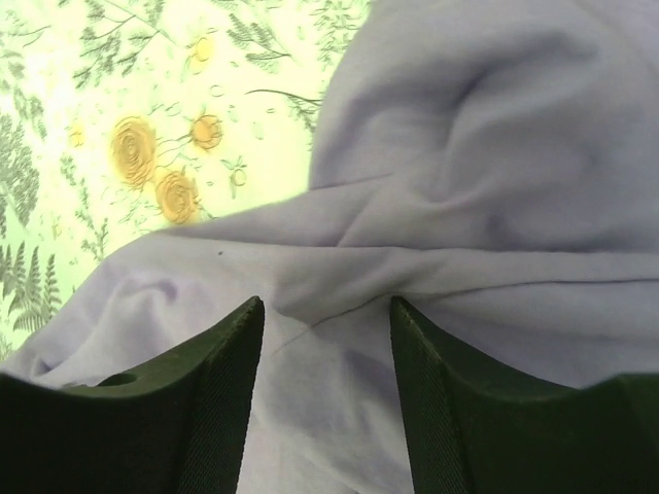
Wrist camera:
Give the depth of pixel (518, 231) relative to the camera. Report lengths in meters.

0.128 meters.

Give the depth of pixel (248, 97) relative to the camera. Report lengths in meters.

0.183 meters.

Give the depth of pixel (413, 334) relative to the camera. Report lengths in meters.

0.106 meters.

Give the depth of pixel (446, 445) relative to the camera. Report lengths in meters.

0.076 meters.

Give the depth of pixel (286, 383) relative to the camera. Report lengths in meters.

0.169 meters.

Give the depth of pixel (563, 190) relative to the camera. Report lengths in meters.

0.121 meters.

